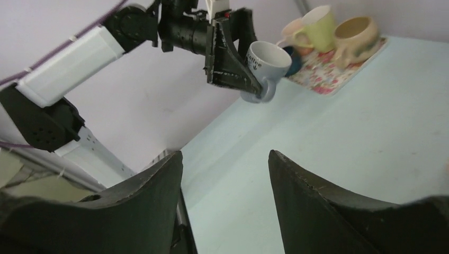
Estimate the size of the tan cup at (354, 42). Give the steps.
Actual size ≈ 11.2 cm
Edges: (346, 20), (362, 61)
Apparent size = √((362 − 346)² + (61 − 20)²) = 44 px
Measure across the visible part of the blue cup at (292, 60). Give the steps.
Actual size ≈ 8.4 cm
Edges: (291, 46), (293, 73)
Apparent size = √((293 − 291)² + (73 − 46)²) = 27 px
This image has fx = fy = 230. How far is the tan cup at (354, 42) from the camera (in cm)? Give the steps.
Depth = focal length × actual size ÷ apparent size = 230 × 11.2 ÷ 44 = 58.5 cm
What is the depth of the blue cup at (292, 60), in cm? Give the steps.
Depth = focal length × actual size ÷ apparent size = 230 × 8.4 ÷ 27 = 71.6 cm
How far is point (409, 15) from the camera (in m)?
0.508
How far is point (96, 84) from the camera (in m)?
0.714
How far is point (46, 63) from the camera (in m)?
0.361
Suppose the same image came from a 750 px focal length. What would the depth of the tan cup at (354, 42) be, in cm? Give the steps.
Depth = focal length × actual size ÷ apparent size = 750 × 11.2 ÷ 44 = 190.9 cm
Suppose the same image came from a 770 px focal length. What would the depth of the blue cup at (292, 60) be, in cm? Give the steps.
Depth = focal length × actual size ÷ apparent size = 770 × 8.4 ÷ 27 = 239.6 cm
